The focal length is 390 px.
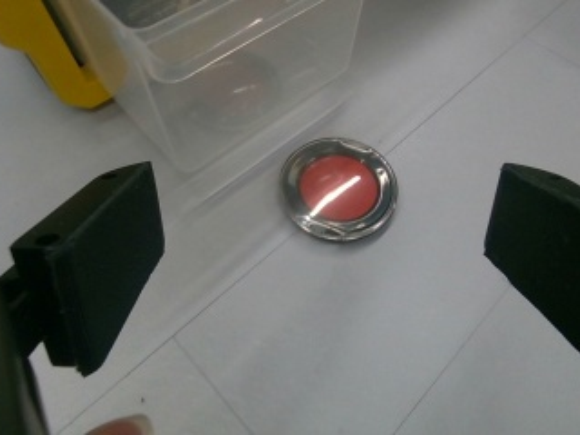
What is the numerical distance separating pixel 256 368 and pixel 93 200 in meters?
0.12

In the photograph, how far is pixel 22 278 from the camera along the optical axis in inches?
2.62

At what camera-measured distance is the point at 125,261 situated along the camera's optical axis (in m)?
0.08

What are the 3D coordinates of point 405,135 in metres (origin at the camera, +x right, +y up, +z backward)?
(0.069, 0.049, -0.233)

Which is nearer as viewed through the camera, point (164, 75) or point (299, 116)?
point (164, 75)

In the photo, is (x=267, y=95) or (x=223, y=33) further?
(x=267, y=95)

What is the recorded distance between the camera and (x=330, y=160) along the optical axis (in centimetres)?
21.4

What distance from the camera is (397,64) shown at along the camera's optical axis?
0.861 ft

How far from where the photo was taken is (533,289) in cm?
8.3

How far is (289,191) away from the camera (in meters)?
0.21

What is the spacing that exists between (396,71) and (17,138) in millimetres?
235

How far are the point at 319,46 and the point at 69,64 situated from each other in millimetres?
126

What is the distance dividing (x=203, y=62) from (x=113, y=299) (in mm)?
88

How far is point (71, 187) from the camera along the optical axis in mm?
213

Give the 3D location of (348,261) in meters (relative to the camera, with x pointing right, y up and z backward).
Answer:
(0.029, -0.022, -0.193)

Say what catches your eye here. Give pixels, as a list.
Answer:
- clear drawer [214,62]
- clear-rimmed case [338,187]

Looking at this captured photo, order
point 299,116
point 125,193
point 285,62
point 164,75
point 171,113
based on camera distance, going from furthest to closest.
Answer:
point 299,116 → point 285,62 → point 171,113 → point 164,75 → point 125,193

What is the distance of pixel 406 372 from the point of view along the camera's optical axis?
0.17 m
